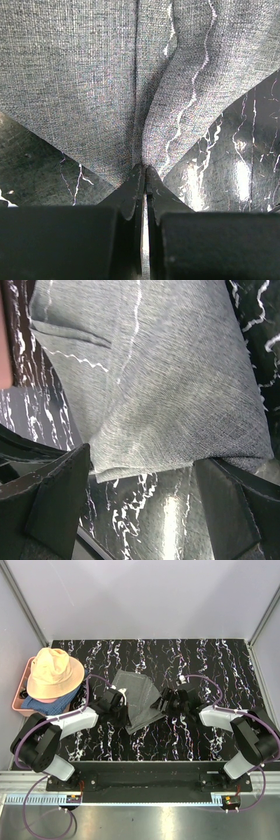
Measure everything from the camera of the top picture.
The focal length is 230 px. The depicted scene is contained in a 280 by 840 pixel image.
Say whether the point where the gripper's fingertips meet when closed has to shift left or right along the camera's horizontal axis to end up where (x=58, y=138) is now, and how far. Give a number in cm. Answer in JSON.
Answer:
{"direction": "left", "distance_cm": 5.0}

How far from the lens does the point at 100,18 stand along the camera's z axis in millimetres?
118

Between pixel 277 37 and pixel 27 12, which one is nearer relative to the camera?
pixel 27 12

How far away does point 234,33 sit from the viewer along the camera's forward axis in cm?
12.4

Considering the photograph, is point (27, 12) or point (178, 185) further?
point (178, 185)

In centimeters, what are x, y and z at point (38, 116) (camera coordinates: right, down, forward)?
(-5.3, -1.2, 12.1)

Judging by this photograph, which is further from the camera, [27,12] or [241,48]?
[241,48]

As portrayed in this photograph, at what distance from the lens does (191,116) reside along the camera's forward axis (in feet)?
0.459

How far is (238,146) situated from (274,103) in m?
0.053

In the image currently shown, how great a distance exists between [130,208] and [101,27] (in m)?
0.094

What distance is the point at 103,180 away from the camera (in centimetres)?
16.4

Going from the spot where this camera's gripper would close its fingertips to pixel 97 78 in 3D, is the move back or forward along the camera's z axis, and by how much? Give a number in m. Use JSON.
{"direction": "back", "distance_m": 0.020}

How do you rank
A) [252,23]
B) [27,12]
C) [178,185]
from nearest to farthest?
1. [27,12]
2. [252,23]
3. [178,185]

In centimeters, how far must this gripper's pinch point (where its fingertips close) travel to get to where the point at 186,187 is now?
6.6

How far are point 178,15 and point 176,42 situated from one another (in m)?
0.014

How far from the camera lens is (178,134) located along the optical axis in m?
0.145

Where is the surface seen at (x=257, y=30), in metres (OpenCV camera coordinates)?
(0.068, -0.063, 0.127)

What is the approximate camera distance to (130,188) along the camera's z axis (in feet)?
0.335

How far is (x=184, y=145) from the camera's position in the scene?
15.1 cm

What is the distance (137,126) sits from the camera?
0.494 ft

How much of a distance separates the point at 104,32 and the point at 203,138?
0.370ft

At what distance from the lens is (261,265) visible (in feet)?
0.093

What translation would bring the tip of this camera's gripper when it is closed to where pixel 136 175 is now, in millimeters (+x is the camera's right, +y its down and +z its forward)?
(-7, -2, -27)

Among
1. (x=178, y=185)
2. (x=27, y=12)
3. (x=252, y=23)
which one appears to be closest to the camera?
(x=27, y=12)

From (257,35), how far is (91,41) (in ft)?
0.312

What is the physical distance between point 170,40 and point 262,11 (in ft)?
0.176

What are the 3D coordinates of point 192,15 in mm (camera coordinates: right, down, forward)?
(30, -71, 128)
